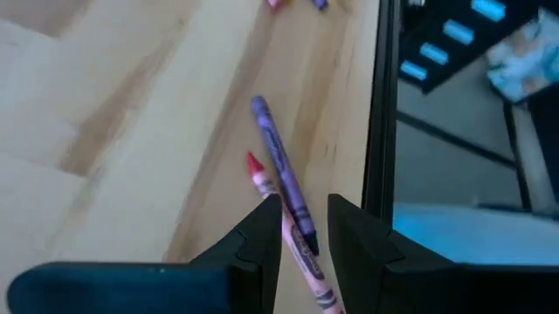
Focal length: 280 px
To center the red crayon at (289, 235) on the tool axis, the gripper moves 0.6 cm left and 3.0 cm down.
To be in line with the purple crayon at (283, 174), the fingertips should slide 0.9 cm left.
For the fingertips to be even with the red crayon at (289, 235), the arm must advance 2.5 cm.
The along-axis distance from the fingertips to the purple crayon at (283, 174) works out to 4.4 cm.
